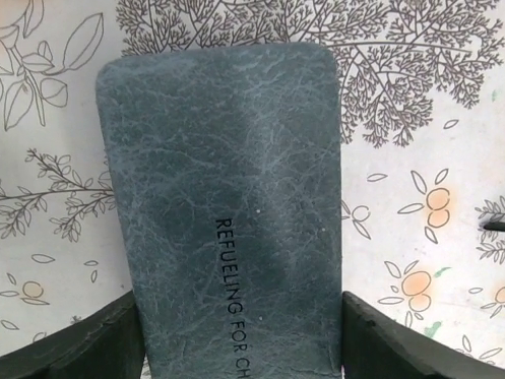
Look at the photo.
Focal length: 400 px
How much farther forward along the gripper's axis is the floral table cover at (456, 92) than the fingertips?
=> ~54mm
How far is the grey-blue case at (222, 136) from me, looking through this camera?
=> ~107mm
